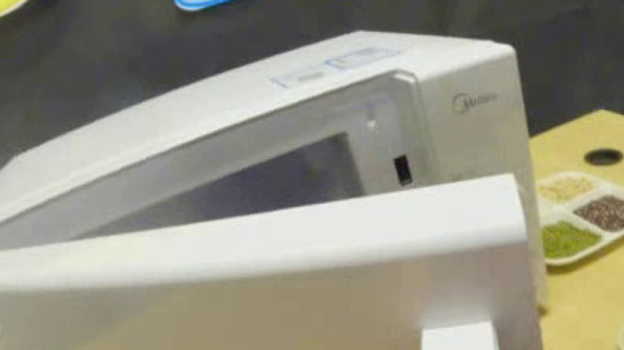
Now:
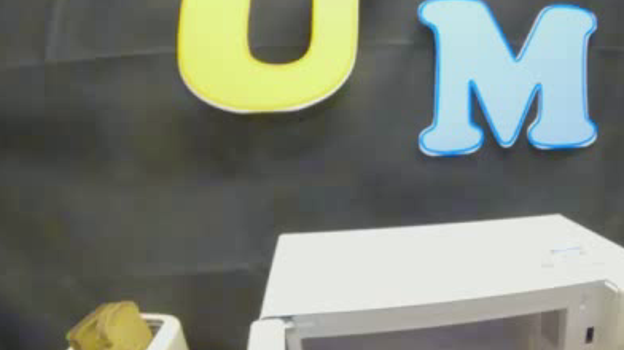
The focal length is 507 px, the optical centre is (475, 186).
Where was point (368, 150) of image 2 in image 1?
[116, 28]
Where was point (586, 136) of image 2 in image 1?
out of view
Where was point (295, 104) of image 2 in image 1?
[14, 2]
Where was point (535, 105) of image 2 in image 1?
out of view
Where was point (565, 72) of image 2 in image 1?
out of view
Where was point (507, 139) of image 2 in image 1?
out of view
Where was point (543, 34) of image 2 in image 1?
out of view
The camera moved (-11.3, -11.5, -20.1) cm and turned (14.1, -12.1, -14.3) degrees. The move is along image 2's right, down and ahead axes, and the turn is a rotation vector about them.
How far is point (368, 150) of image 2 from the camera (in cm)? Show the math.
In image 1: (116, 28)
Lens distortion: too large to triangulate
Estimated depth ≈ 84.4 cm
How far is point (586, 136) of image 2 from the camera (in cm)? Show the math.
In image 1: out of view, so can't triangulate
Estimated depth ≈ 98.8 cm
